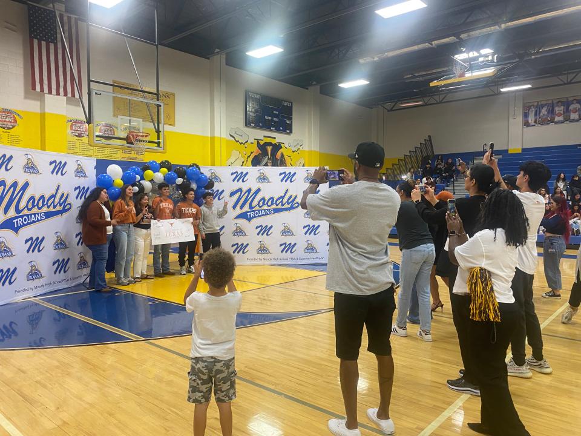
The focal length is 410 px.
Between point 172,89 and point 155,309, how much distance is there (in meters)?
8.68

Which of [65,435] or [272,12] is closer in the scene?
[65,435]

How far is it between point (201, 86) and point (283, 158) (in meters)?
4.24

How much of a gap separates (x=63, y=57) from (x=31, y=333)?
7.54 m

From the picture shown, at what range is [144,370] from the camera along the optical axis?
3.49 m

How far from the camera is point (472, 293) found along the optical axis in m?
2.31

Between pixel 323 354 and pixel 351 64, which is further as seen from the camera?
pixel 351 64

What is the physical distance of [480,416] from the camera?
275 cm

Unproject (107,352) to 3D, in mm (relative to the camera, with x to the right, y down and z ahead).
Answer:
(-1752, 1283, 3924)

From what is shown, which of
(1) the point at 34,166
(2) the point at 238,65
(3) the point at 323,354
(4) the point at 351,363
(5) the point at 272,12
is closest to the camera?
(4) the point at 351,363

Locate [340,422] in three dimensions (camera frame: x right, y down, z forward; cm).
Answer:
(31, 127, 253)

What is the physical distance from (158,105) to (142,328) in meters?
5.26

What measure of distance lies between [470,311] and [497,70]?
14.0 metres

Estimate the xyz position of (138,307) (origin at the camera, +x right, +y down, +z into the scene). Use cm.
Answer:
(-205, 121, 554)

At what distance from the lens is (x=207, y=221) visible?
7.93m

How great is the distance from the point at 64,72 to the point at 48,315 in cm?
680

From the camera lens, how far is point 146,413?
109 inches

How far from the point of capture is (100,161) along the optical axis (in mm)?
10477

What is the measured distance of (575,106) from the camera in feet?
53.9

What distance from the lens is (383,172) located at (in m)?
21.8

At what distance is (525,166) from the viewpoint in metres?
3.23

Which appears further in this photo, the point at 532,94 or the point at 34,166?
the point at 532,94

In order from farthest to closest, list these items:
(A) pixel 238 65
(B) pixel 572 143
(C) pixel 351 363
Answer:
(B) pixel 572 143, (A) pixel 238 65, (C) pixel 351 363
